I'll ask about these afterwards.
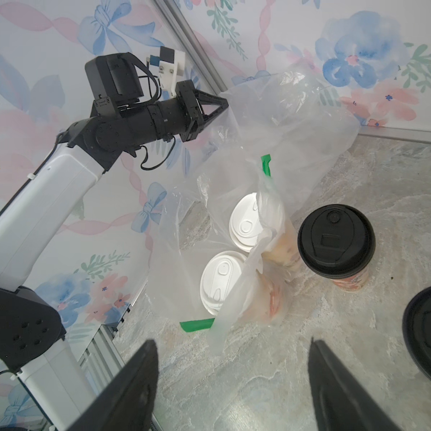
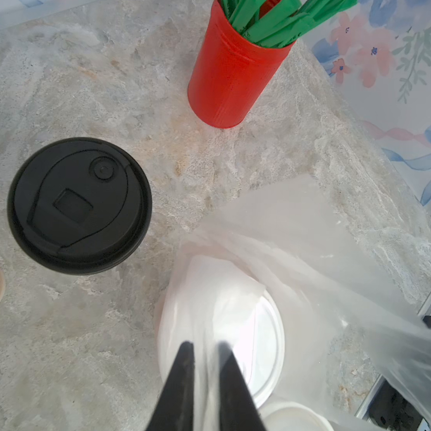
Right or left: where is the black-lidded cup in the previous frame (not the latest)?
right
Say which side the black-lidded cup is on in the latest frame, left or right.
left
